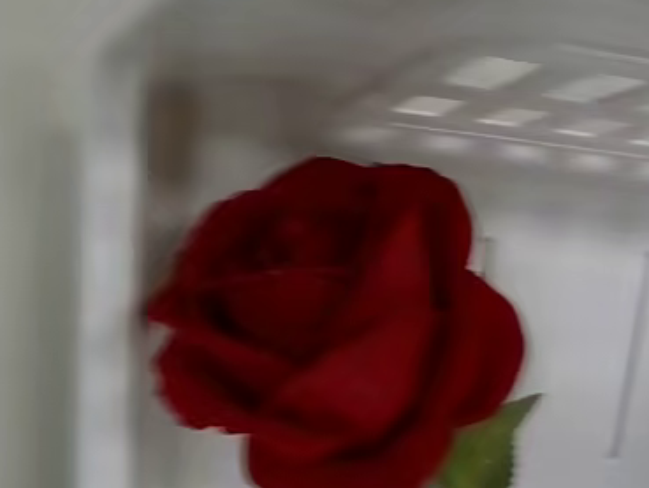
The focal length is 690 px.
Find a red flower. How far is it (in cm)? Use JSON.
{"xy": [349, 340], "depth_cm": 14.7}
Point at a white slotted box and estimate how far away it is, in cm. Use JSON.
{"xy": [600, 97], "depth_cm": 16.5}
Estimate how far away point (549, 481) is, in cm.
24.5
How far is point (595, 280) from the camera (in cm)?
23.4
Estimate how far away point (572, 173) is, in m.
0.224
